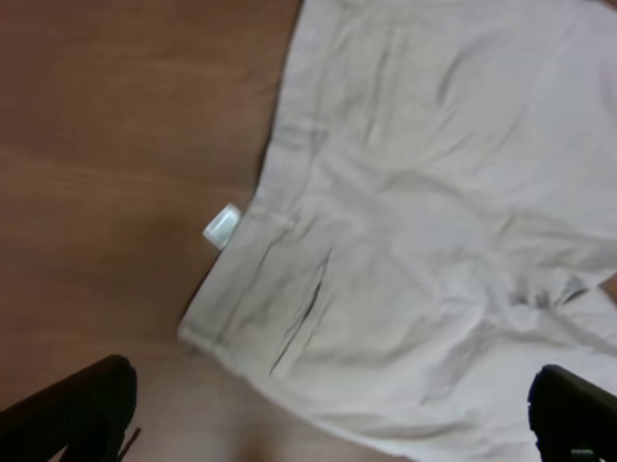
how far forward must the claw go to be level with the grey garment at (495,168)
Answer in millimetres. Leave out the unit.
379
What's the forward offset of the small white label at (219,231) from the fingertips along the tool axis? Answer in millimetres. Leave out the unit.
304
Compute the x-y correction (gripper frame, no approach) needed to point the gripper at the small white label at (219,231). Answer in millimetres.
left: 116; down: 111
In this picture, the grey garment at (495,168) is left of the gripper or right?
right
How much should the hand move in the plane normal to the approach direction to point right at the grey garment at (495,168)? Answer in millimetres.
right: 178; down: 69
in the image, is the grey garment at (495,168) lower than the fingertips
no
